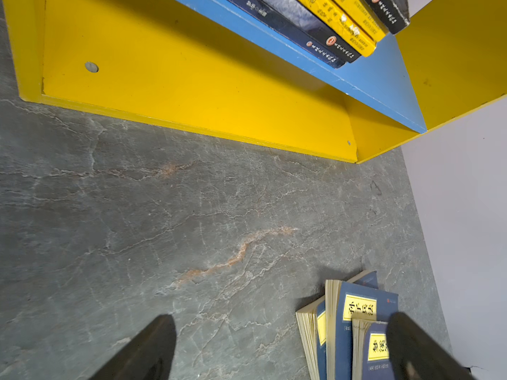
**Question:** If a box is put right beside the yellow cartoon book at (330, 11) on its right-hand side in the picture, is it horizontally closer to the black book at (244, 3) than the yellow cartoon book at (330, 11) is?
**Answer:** no

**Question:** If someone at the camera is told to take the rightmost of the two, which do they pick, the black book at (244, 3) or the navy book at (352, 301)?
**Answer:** the navy book

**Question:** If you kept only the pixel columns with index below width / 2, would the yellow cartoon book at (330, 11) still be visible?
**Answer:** no

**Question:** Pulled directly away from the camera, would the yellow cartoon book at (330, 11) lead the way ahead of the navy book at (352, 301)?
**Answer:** no

